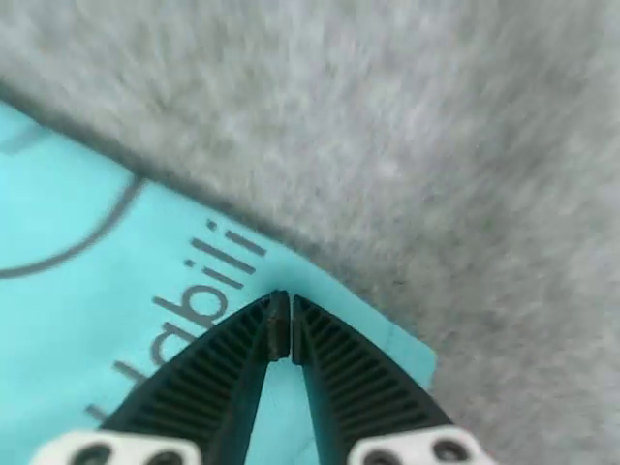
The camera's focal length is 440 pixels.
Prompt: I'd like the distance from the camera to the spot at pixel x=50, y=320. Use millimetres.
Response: 119mm.

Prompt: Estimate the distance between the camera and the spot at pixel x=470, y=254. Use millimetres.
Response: 141mm.

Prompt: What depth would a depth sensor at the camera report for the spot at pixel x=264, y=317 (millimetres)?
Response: 115mm.

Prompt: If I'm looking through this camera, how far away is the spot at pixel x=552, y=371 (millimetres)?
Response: 159mm.

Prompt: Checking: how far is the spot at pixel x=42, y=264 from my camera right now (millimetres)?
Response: 115mm.

